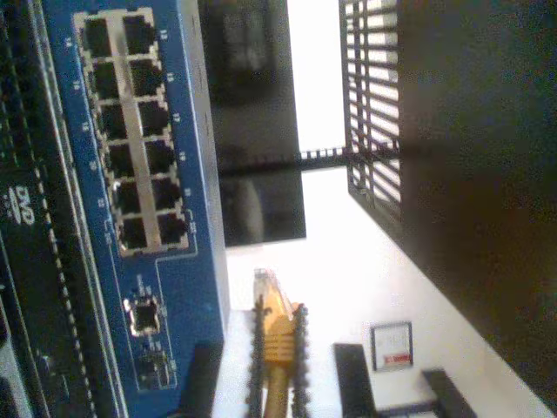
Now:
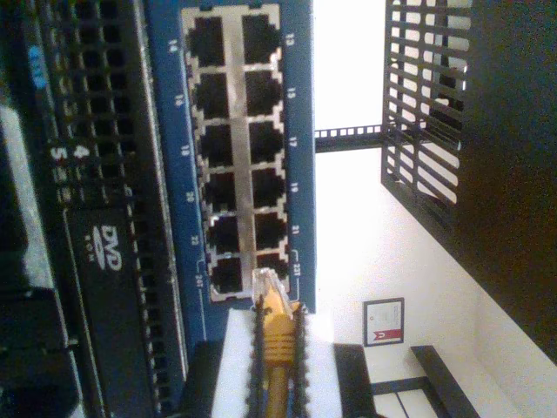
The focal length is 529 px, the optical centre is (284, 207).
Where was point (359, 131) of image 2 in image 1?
[338, 152]
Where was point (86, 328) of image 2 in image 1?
[10, 274]
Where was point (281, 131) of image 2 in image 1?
[165, 109]
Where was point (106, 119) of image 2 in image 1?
[14, 99]
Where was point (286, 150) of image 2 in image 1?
[172, 124]
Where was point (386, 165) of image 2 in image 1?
[352, 176]
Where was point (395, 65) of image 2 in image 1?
[353, 84]
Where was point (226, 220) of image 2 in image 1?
[127, 185]
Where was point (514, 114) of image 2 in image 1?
[431, 111]
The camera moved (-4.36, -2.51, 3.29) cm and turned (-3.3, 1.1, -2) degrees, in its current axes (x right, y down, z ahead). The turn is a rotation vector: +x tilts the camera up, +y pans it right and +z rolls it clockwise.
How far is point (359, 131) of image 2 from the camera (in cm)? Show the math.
In image 1: (338, 152)
Lens distortion: small
Corrected for the turn = (338, 152) rotated by (3.3, -1.1, 2) degrees = (331, 123)
Disparity in x = 331 − 359 = -28 px
Pixels from centre = 331 − 284 = 47 px
Depth = (focal length × move right − pixels from centre × move ahead) ÷ disparity = (529 × (-4.36) − 47 × 3.29) ÷ (-28) = (-2306.44 − 154.63) ÷ (-28) = -2461.07 ÷ (-28) = 87.9 cm
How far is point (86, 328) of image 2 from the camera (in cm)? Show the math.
In image 1: (10, 274)
Lens distortion: small
Corrected for the turn = (10, 274) rotated by (3.3, -1.1, 2) degrees = (-3, 234)
Disparity in y = 234 − 328 = -94 px
Pixels from centre = 234 − 207 = 27 px
Depth = (focal length × move down − pixels from centre × move ahead) ÷ disparity = (529 × (-2.51) − 27 × 3.29) ÷ (-94) = (-1327.79 − 88.83) ÷ (-94) = -1416.62 ÷ (-94) = 15.1 cm
